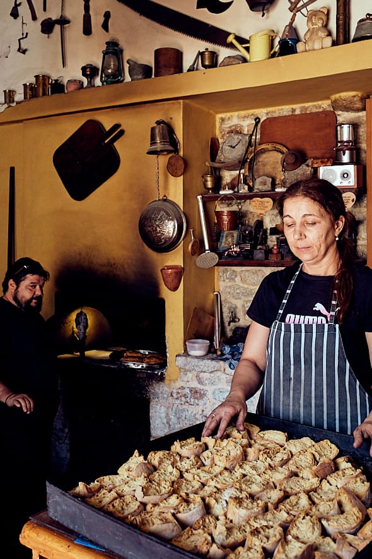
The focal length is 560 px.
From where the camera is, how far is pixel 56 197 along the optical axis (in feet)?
16.6

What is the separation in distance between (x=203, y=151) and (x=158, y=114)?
0.48 m

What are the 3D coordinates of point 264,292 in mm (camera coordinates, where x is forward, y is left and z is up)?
(2459, -342, -58)

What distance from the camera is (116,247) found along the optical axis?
472 cm

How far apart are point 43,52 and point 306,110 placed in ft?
8.12

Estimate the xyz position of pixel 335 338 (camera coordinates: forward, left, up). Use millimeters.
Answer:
(2236, -590, -235)

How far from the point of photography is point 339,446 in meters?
1.85

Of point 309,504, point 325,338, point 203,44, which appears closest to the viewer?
point 309,504

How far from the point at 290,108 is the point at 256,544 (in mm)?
3809

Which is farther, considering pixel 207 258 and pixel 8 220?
pixel 8 220

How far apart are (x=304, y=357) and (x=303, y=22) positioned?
9.04 ft

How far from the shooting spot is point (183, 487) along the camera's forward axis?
5.31ft

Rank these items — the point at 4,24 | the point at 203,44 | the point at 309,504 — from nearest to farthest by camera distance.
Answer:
the point at 309,504 < the point at 203,44 < the point at 4,24

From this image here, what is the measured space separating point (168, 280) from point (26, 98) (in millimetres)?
2229

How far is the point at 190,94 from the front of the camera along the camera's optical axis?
4.15 metres

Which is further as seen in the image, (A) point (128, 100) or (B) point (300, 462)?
(A) point (128, 100)

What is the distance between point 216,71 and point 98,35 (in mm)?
1395

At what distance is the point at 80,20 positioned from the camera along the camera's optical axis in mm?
4926

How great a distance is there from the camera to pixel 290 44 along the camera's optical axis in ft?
12.7

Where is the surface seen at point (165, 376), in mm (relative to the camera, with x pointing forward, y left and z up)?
(4469, 162, -763)

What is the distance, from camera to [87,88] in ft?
15.4

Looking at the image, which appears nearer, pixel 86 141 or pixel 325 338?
pixel 325 338

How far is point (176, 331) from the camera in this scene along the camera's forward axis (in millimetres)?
4434
